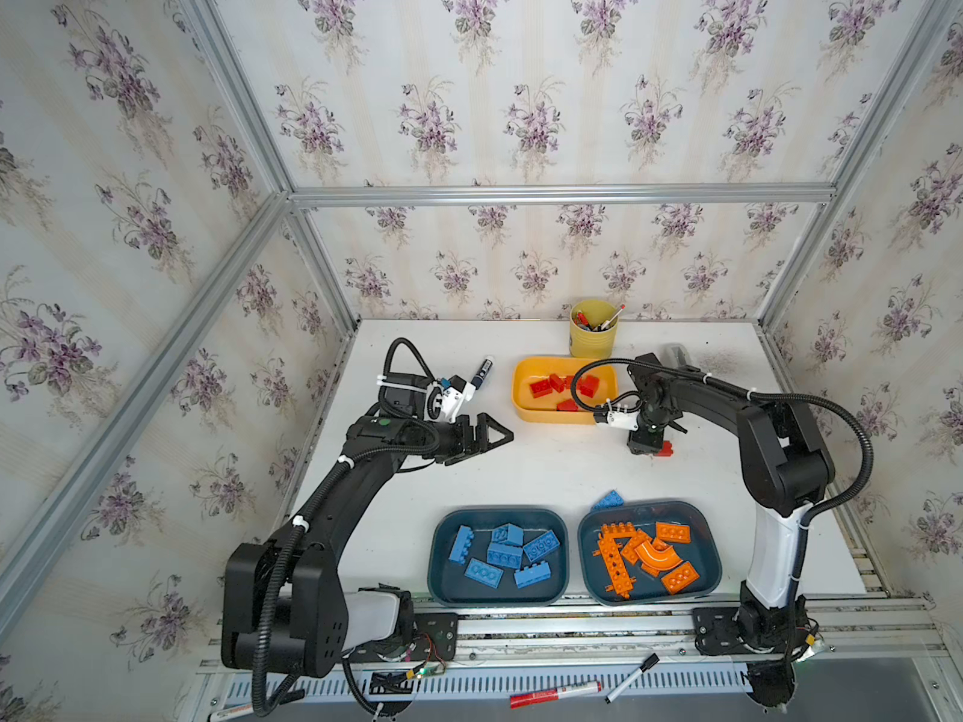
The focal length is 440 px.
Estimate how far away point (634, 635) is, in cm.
75.9
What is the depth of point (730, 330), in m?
1.259
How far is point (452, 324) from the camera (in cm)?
123.2
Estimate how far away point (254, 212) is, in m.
0.875
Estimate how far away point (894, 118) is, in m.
0.851
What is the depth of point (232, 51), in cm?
76.7
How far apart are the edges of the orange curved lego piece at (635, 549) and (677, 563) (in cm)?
7.9
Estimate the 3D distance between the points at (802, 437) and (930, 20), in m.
0.777
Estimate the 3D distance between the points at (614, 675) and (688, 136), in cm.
102.1
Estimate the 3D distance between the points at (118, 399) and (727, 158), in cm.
114.6
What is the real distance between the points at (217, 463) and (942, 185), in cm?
135.3
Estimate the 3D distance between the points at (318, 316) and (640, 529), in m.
0.923
